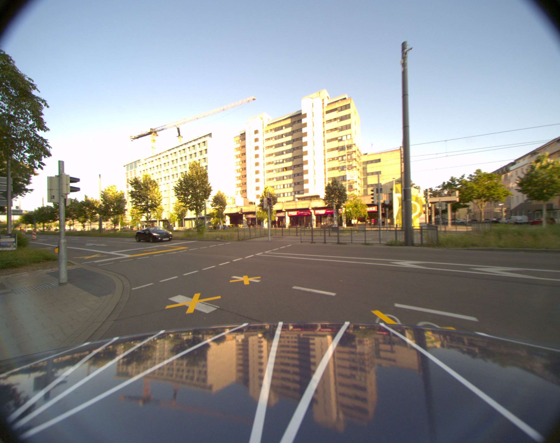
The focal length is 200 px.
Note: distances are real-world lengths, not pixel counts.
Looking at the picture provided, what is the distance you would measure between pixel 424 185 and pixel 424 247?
40938 millimetres

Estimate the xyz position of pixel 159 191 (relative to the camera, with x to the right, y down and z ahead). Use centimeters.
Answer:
(-1531, -402, 2486)

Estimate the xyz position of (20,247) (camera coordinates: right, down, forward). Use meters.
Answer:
(-15.33, 1.39, 11.58)

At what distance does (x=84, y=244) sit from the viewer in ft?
61.1

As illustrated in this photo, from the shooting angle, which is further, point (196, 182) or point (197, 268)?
point (196, 182)

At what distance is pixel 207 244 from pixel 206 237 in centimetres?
275

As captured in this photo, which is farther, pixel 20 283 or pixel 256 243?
pixel 256 243

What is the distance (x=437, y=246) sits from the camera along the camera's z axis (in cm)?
881

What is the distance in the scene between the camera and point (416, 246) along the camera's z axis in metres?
9.20

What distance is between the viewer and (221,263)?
26.6 ft

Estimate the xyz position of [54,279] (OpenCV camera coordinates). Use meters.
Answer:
(-7.61, 1.86, 6.59)

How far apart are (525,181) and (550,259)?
16354mm

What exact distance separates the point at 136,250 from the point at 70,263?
3.55 m

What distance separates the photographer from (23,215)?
215ft

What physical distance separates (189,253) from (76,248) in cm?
1162

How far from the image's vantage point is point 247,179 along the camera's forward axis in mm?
69197

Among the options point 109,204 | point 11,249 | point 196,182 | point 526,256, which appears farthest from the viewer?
point 109,204

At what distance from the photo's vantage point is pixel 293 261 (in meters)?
7.94

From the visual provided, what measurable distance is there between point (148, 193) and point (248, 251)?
65.1 feet

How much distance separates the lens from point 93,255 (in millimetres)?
11741

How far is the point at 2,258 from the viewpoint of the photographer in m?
8.44

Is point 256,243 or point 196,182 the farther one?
point 196,182

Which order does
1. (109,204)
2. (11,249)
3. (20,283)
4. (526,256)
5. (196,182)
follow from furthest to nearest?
(109,204) → (196,182) → (11,249) → (526,256) → (20,283)
